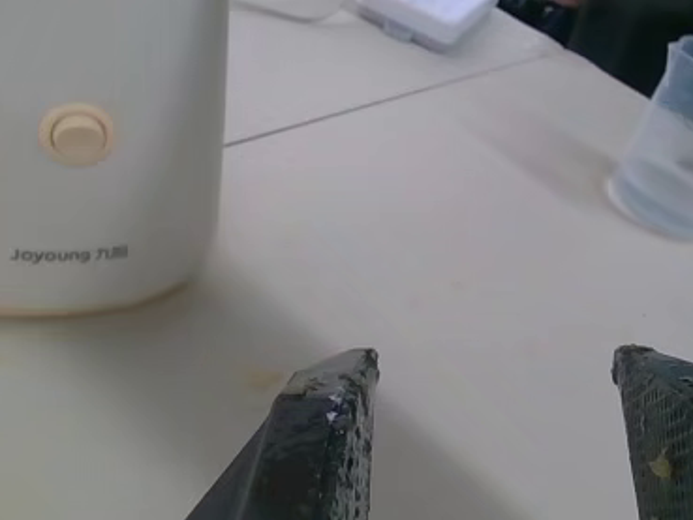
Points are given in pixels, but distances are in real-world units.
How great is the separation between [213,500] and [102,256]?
23.1cm

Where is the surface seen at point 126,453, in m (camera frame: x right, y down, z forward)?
(-0.071, 0.063, 0.247)

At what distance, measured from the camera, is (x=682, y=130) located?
465 millimetres

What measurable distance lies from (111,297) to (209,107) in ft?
0.27

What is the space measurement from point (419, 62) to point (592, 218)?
0.20 metres

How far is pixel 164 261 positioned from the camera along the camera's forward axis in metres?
0.31

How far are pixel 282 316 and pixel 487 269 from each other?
12.6cm

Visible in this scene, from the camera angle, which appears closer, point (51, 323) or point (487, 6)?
point (51, 323)

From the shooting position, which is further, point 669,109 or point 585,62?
point 585,62

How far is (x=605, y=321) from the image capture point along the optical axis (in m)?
0.39

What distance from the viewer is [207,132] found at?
0.956 ft

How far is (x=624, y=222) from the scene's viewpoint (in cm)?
48.2

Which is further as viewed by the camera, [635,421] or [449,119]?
[449,119]

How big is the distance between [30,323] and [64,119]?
0.08 metres

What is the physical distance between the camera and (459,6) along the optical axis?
2.146 feet

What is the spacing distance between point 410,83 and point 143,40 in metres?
0.33

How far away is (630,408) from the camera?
0.303ft

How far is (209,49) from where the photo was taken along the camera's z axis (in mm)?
272

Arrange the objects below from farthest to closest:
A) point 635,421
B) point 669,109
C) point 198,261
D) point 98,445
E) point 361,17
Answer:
point 361,17 → point 669,109 → point 198,261 → point 98,445 → point 635,421

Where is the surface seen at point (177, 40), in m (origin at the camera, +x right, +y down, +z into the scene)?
(-0.056, -0.073, 0.259)

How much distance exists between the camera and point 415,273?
0.37 metres

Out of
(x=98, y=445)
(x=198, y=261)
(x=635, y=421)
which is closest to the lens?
(x=635, y=421)

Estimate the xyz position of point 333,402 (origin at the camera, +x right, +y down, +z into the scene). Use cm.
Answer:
(-0.1, 1.5, 7.9)
